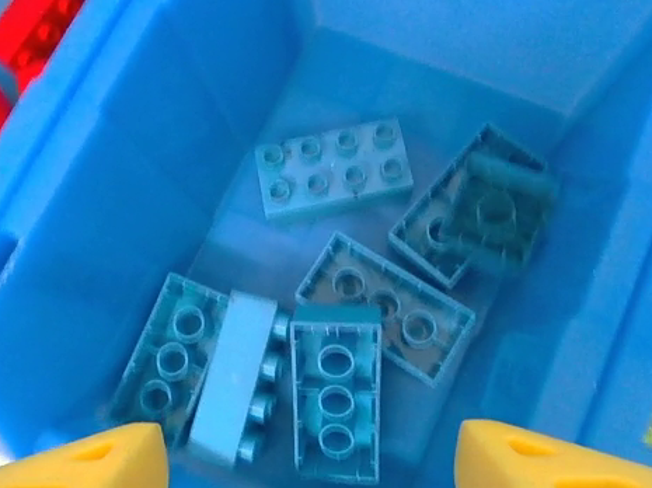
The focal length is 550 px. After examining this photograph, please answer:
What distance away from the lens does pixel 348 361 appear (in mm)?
202

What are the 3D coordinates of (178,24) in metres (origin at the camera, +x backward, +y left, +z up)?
(-0.166, 0.045, 0.067)

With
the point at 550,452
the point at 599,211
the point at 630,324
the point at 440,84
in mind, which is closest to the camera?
the point at 550,452

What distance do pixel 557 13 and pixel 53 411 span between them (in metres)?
0.227

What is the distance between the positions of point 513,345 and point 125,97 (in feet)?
0.444

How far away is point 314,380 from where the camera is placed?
0.205 metres

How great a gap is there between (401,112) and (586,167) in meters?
0.100

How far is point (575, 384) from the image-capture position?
12.5cm

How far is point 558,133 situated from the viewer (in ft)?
0.807

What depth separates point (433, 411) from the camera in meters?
0.227

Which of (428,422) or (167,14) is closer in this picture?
(167,14)

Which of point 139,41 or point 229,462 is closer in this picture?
point 139,41

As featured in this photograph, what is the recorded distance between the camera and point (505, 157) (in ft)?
0.759

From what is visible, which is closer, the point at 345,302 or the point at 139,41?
the point at 139,41

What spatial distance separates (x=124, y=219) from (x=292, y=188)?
0.076m

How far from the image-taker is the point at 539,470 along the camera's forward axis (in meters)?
0.073

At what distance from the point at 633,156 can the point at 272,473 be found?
0.176 m

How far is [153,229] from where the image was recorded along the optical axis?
0.665ft

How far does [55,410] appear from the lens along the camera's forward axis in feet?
0.617

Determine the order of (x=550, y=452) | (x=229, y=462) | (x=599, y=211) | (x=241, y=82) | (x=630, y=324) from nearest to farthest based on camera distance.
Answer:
(x=550, y=452) < (x=630, y=324) < (x=599, y=211) < (x=229, y=462) < (x=241, y=82)

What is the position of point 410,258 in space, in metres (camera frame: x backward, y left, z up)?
(-0.225, -0.034, -0.006)

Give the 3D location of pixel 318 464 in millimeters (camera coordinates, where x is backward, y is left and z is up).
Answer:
(-209, 3, -84)
